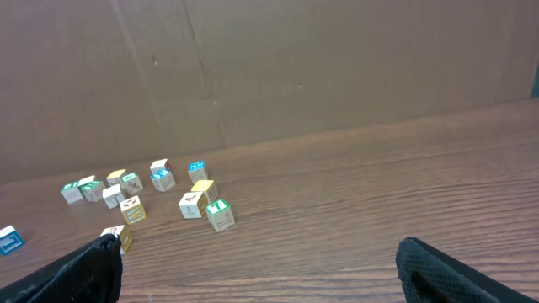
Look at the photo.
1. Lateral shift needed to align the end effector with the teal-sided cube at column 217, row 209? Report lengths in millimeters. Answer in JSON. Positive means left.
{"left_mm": 71}
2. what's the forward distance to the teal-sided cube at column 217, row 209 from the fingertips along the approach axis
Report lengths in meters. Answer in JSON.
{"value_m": 0.24}
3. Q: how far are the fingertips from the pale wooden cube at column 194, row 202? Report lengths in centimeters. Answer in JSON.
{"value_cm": 34}
